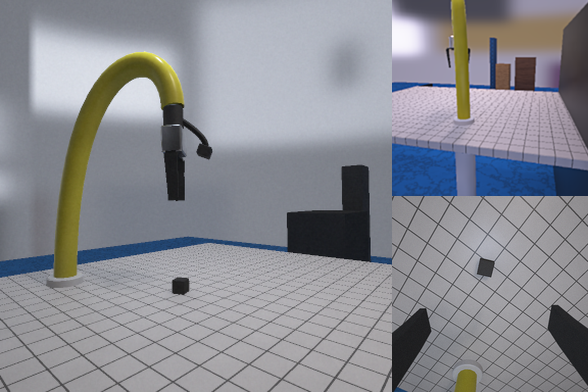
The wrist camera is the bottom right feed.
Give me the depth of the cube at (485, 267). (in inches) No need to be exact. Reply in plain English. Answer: Looking through the camera, the cube at (485, 267) is about 11 inches away.
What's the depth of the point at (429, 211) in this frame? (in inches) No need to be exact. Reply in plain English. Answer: The point at (429, 211) lies at roughly 11 inches from the camera.
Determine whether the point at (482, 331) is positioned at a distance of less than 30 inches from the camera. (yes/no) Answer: Yes.
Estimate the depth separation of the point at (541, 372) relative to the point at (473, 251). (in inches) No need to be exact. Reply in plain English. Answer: Relative to the camera, the point at (541, 372) is deeper than the point at (473, 251) by 5 inches.
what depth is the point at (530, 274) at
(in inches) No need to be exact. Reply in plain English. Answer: The range from the camera to the point at (530, 274) is 13 inches.
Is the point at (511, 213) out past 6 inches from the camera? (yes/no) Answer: Yes.
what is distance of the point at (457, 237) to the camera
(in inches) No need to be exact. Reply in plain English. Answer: The camera sees the point at (457, 237) at a depth of 11 inches.
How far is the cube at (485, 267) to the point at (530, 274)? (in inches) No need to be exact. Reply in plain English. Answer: Measured in 3D, the distance from the cube at (485, 267) to the point at (530, 274) is 4 inches.
